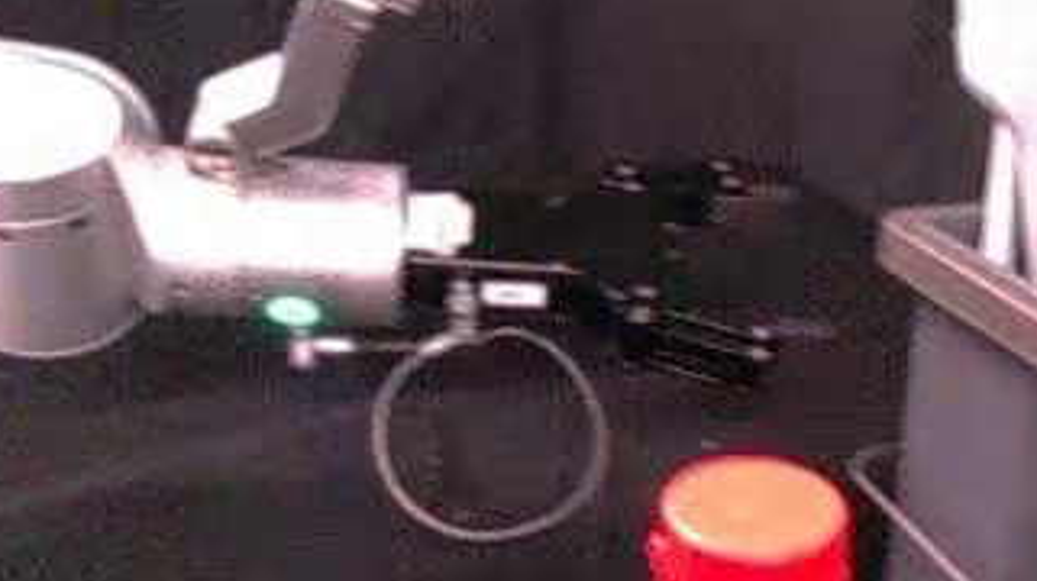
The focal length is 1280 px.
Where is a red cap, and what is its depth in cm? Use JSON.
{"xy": [754, 527], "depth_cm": 19.2}
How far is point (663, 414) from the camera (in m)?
0.578
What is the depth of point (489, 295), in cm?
43.8
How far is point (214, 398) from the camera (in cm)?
57.7
